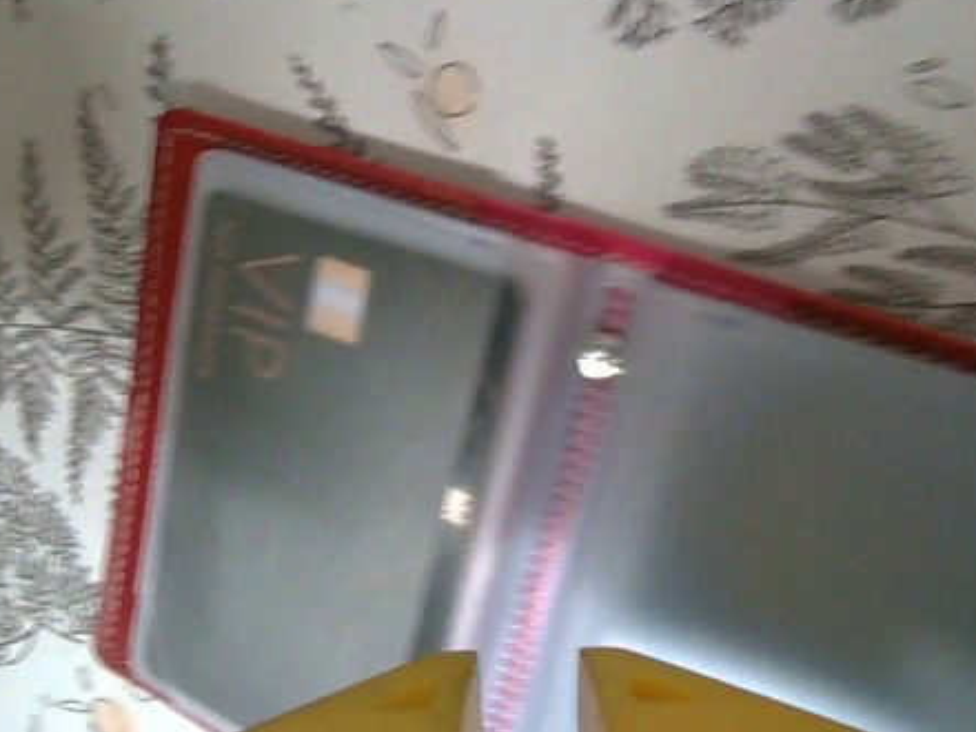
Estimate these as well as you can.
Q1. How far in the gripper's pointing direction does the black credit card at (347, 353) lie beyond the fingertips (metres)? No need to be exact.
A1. 0.04 metres

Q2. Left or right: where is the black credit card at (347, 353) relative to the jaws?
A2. left

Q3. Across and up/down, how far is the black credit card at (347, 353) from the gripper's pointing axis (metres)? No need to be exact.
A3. left by 0.03 metres and up by 0.02 metres

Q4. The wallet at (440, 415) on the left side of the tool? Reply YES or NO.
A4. YES

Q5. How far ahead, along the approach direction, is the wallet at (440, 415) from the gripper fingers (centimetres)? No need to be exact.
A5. 4 centimetres

